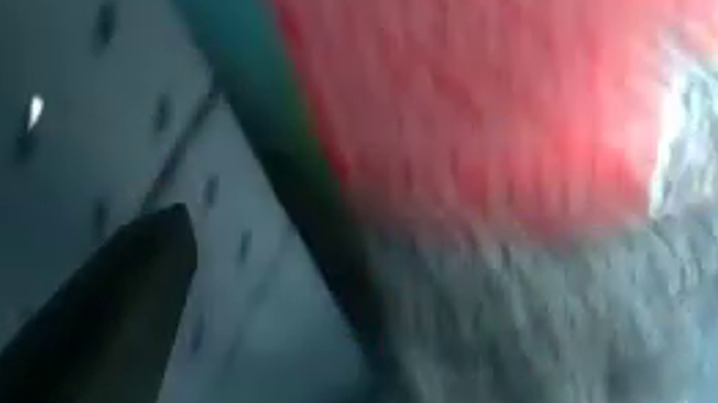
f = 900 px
the spot at (338, 116)-to-spot at (23, 253) depth gap	9.8 cm
further back: the spot at (58, 393) or the spot at (6, 111)	the spot at (6, 111)
more remote of the spot at (157, 256) and the spot at (36, 124)	the spot at (36, 124)
depth reading for the spot at (258, 97)	6.6 cm
the spot at (338, 116)–the spot at (23, 253) distance	11.3 cm
